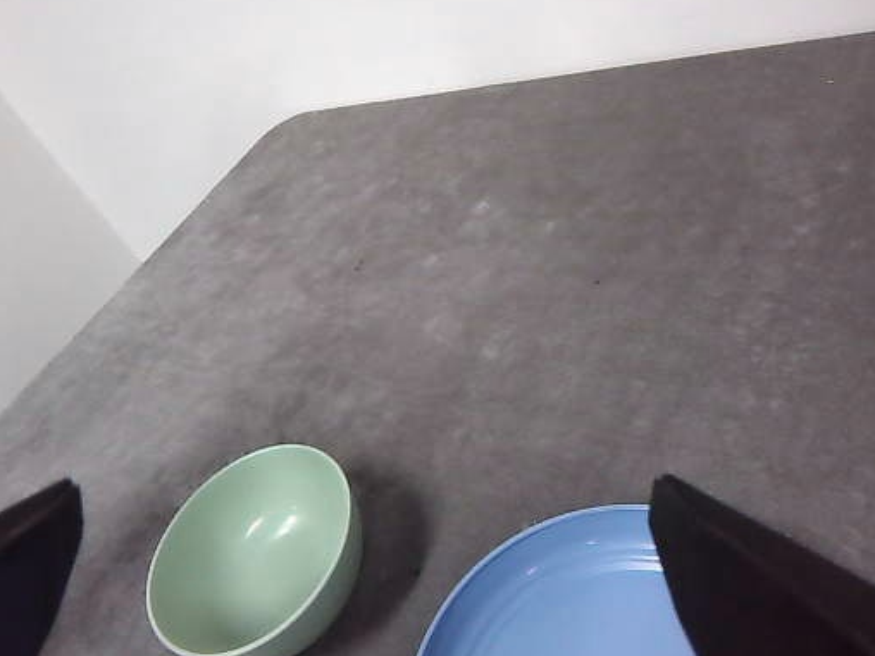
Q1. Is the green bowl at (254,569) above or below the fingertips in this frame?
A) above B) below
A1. B

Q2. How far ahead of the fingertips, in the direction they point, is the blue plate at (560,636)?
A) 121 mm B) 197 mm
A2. B

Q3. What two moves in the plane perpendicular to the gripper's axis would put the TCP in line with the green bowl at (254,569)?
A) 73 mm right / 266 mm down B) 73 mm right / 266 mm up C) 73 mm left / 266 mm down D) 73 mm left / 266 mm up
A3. C

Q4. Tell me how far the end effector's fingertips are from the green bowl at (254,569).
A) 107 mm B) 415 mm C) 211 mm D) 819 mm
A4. B

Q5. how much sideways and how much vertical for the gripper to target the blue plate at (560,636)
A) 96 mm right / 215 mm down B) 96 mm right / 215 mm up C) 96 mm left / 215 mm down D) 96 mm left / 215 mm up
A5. A

